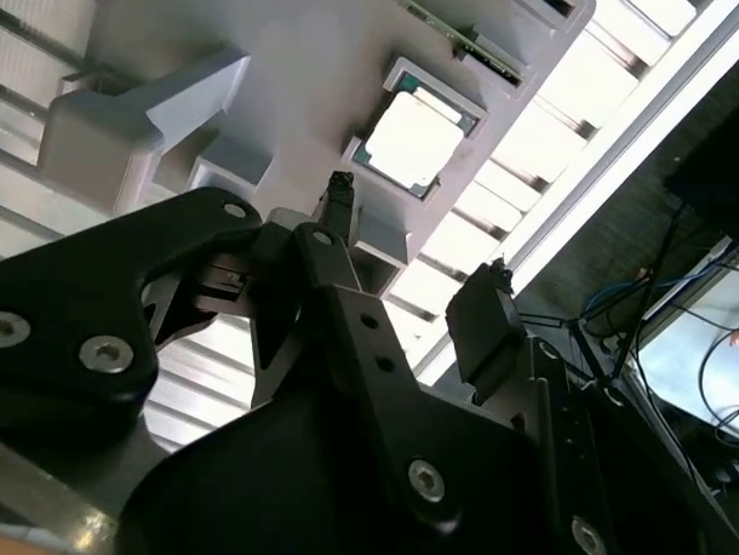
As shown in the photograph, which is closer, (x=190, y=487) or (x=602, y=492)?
(x=190, y=487)

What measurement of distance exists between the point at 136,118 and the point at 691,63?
0.278 metres

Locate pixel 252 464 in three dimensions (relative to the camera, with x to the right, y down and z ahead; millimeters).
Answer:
(-15, 24, 62)

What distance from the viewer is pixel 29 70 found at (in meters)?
0.267

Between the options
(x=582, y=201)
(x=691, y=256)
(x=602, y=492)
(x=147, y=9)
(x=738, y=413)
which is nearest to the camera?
(x=602, y=492)

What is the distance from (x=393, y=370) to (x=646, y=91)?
26.6 cm

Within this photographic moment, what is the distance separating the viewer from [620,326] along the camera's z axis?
135.5cm

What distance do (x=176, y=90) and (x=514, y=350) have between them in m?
0.149

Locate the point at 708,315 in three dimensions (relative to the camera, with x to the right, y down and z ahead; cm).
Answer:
(85.8, 9.7, 119.6)

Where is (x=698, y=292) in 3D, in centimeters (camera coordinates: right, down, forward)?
(80.8, 3.7, 116.0)

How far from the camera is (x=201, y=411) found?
16.17 inches

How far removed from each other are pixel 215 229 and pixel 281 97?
18.8 cm

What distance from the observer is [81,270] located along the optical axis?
0.246 feet

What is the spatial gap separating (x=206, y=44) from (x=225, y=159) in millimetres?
60

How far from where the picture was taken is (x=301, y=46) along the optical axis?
0.823ft

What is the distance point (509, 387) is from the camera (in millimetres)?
113

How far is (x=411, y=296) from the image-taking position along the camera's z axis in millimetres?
342

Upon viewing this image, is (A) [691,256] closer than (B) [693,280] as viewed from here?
No

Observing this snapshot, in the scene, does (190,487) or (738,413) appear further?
(738,413)

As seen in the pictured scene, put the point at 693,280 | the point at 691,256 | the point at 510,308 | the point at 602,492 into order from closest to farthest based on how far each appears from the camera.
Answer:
the point at 602,492
the point at 510,308
the point at 693,280
the point at 691,256

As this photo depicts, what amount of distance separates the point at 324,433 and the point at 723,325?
4.814ft

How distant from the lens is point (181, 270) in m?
0.093

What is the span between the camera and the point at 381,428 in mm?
67
